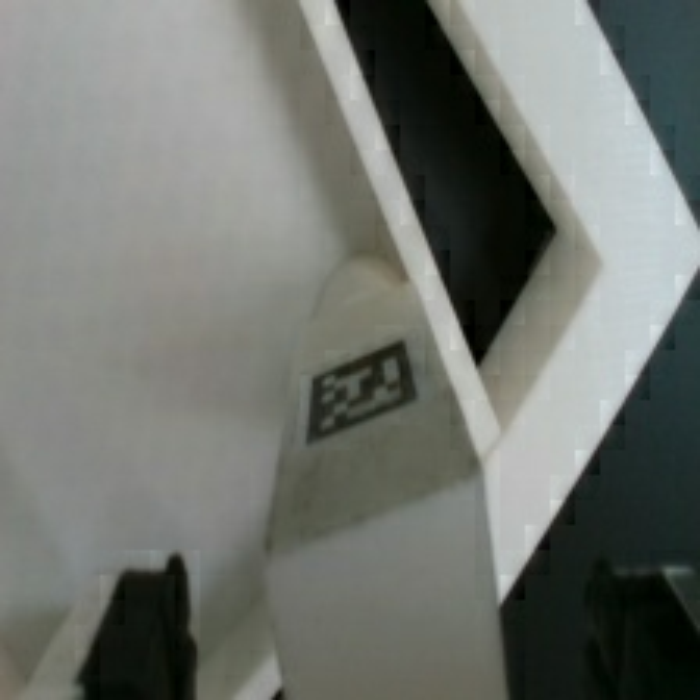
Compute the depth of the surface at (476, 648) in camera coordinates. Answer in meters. approx. 0.067m
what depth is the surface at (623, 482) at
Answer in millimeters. approx. 167mm
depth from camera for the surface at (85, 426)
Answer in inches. approx. 6.2in
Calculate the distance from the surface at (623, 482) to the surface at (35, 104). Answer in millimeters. approx. 195mm
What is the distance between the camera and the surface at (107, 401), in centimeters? approx. 15.7cm
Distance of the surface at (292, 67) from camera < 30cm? yep
